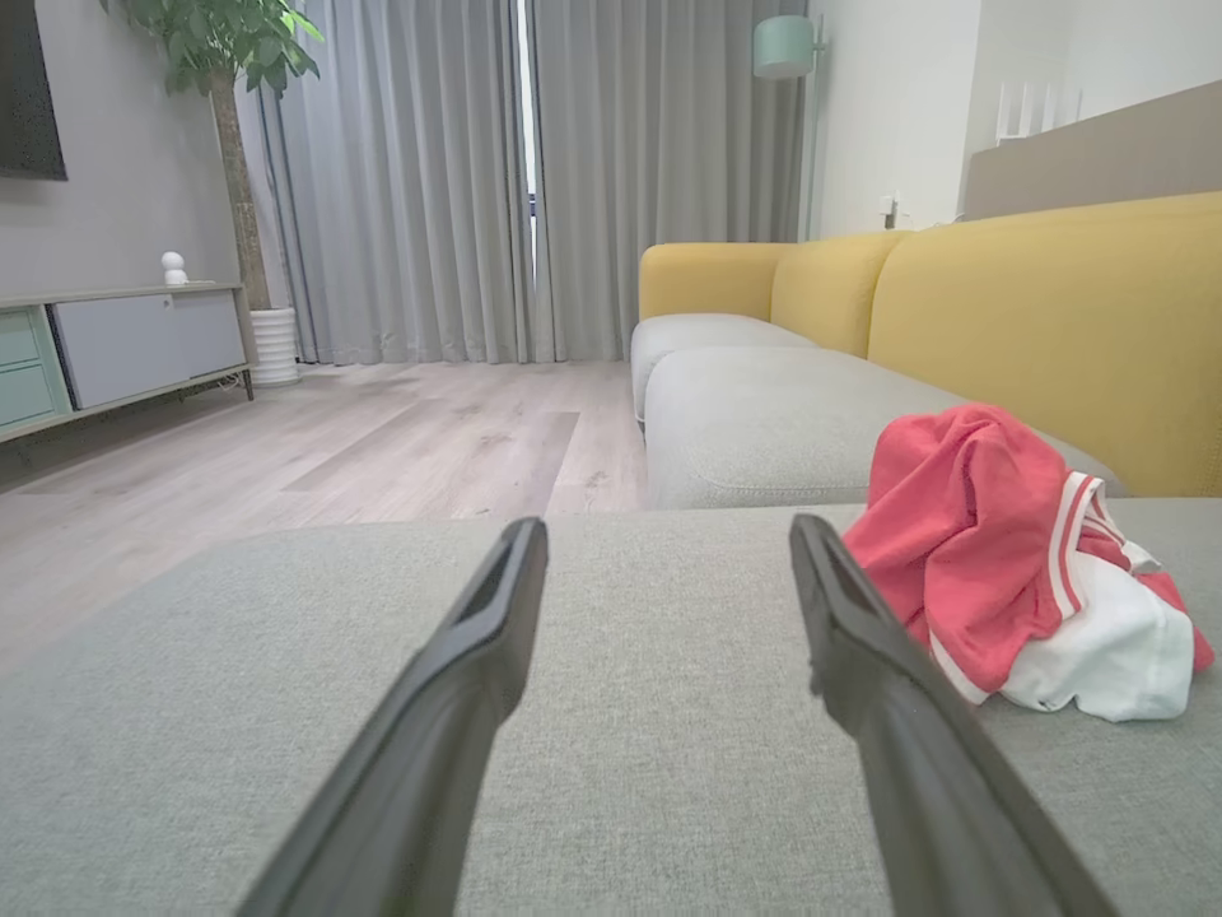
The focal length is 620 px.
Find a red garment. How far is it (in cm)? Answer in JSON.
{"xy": [978, 520], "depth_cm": 29.1}
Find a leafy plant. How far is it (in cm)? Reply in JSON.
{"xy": [225, 36], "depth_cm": 255.8}
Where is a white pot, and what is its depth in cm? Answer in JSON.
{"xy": [276, 371], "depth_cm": 299.8}
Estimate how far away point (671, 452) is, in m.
0.92
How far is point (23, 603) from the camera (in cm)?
111.2
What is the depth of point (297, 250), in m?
3.54
